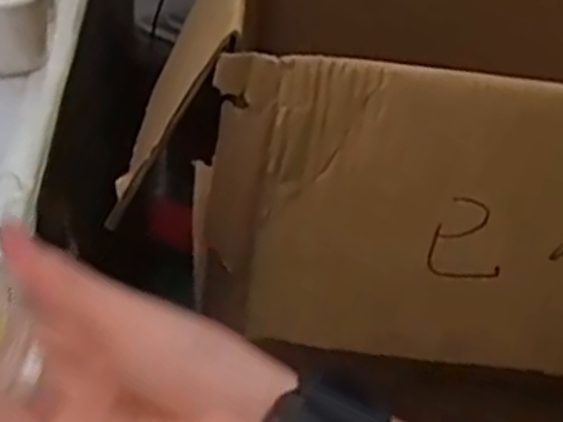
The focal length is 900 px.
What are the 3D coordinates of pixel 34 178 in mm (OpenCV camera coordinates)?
(-150, -19, 540)

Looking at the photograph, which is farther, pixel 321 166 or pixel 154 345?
pixel 321 166

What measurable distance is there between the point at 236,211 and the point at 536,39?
60.1cm

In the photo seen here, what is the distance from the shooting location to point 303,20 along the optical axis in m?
1.048

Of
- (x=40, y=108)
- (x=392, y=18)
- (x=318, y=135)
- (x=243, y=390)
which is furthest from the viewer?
(x=392, y=18)

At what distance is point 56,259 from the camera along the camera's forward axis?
0.309m

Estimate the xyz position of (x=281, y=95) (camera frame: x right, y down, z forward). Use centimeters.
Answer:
(0.0, -6.4, 50.2)

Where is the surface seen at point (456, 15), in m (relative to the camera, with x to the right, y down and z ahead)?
(0.196, -0.220, 1.015)

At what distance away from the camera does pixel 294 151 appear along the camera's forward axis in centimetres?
51.4

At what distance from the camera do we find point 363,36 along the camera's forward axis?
1.071 m

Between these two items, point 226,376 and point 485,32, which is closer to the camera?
point 226,376

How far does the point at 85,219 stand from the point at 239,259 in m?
0.492

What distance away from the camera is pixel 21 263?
1.004 ft

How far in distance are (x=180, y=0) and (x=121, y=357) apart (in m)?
0.929

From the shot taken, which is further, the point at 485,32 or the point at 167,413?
the point at 485,32

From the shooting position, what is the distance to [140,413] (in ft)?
1.030

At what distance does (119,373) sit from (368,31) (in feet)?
2.668

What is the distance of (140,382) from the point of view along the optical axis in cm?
31.0

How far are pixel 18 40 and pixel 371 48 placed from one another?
1.895ft

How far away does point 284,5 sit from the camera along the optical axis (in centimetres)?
103.0

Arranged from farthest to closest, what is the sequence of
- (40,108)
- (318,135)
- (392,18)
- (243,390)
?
(392,18) > (40,108) > (318,135) > (243,390)

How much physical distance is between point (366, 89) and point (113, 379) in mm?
262

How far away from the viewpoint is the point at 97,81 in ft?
3.521
